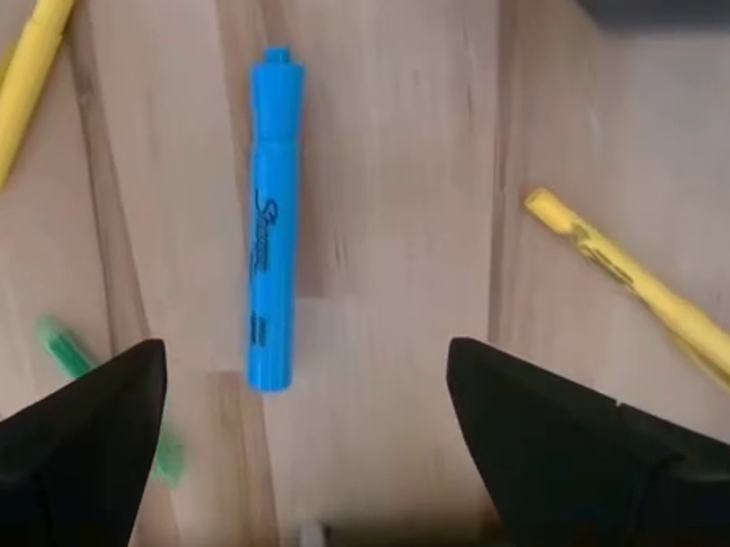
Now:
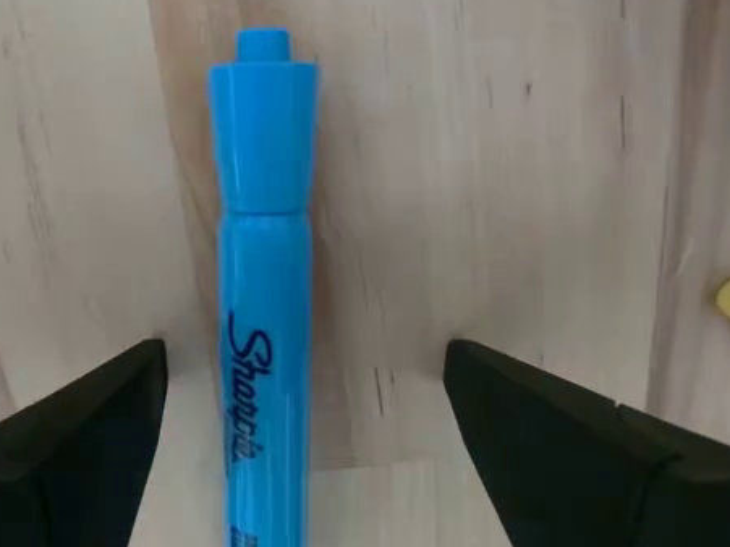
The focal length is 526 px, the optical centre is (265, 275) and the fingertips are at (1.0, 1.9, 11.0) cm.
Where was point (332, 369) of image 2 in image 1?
[310, 238]
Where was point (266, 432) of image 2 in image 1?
[272, 260]
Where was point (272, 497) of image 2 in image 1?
[276, 296]
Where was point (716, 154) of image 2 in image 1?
[520, 124]
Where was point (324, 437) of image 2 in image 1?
[306, 279]
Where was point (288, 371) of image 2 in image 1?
[287, 225]
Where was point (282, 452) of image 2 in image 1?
[280, 271]
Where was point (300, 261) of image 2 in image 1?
[293, 165]
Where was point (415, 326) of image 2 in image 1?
[356, 212]
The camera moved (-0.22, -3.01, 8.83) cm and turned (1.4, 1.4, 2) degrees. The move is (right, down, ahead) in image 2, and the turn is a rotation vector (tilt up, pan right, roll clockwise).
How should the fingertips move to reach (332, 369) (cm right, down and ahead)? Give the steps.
Match in image 1: (310, 238)
Lens distortion: small
Corrected for the turn = (310, 238) rotated by (-1.4, -1.4, -2) degrees = (296, 250)
Shift in y = 250 - 369 = -119 px
Pixels from centre = 250 - 275 = -25 px
Depth = (focal length · move down - pixels from centre · move ahead) / shift = (526 · (-3.01) - (-25) · 8.83) / (-119) = (-1583.26 - (-220.75)) / (-119) = -1362.51 / (-119) = 11.4 cm
Right of the camera = (x - centre x) · depth / focal length = (332 - 265) · 11.4 / 526 = 1.5 cm
Down from the camera = (y - centre y) · depth / focal length = (369 - 275) · 11.4 / 526 = 2.0 cm
Offset = (right, down, depth) - fingertips = (1.5, 2.0, 11.4) - (1.0, 1.9, 11.0) = (0.5, 0.1, 0.4) cm
Is that point where the fingertips would close? yes
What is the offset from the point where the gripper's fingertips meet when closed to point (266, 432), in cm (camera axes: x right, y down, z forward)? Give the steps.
Match in image 1: (272, 260)
Lens distortion: small
Corrected for the turn = (272, 260) rotated by (-1.4, -1.4, -2) degrees = (259, 273)
Shift in y = 273 - 432 = -159 px
Pixels from centre = 273 - 275 = -2 px
Depth = (focal length · move down - pixels from centre · move ahead) / shift = (526 · (-3.01) - (-2) · 8.83) / (-159) = (-1583.26 - (-17.66)) / (-159) = -1565.6 / (-159) = 9.8 cm
Right of the camera = (x - centre x) · depth / focal length = (266 - 265) · 9.8 / 526 = 0.0 cm
Down from the camera = (y - centre y) · depth / focal length = (432 - 275) · 9.8 / 526 = 2.9 cm
Offset = (right, down, depth) - fingertips = (0.0, 2.9, 9.8) - (1.0, 1.9, 11.0) = (-1.0, 1.0, -1.2) cm
Is that point where the fingertips would close? yes
